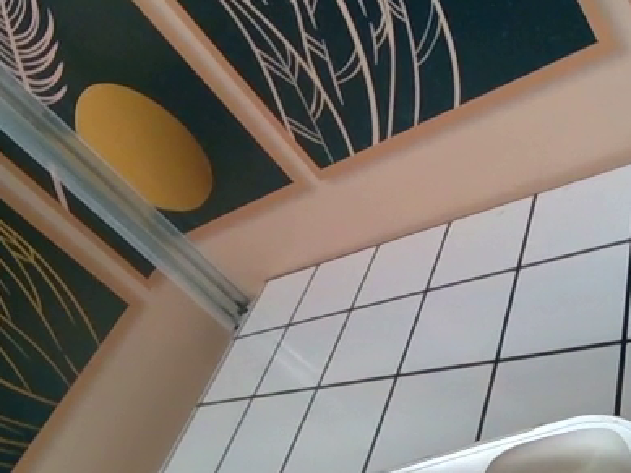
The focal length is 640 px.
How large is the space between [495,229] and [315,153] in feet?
0.68

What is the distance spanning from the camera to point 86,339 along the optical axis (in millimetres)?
777

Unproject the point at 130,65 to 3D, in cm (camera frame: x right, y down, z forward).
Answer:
(-18.9, -17.5, 69.9)

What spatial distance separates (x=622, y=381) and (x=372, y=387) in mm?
228

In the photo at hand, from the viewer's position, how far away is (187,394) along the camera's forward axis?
33.12 inches

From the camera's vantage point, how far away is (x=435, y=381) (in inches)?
20.07

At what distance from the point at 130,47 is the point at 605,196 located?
48.3 centimetres

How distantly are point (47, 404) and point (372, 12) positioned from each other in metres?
0.54

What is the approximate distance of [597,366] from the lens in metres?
0.41

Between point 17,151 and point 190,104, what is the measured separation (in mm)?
232

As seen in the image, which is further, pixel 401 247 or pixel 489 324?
pixel 401 247

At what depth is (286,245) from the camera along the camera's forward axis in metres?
0.81

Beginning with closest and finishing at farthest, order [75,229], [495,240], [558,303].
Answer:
[558,303] → [495,240] → [75,229]

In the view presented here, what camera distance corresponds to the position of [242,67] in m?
0.65

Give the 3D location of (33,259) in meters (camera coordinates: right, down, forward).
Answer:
(-0.322, 0.029, 0.763)

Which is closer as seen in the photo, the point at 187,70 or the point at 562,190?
the point at 562,190

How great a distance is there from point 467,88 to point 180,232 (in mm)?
452

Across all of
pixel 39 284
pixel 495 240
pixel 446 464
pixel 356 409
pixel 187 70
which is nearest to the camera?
pixel 446 464

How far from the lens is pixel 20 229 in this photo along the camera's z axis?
76.4cm

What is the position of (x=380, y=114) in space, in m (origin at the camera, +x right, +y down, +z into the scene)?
(0.063, -0.116, 0.623)

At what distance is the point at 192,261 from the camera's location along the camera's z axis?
2.905ft

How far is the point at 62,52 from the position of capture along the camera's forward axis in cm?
72.2

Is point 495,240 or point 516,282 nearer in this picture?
point 516,282
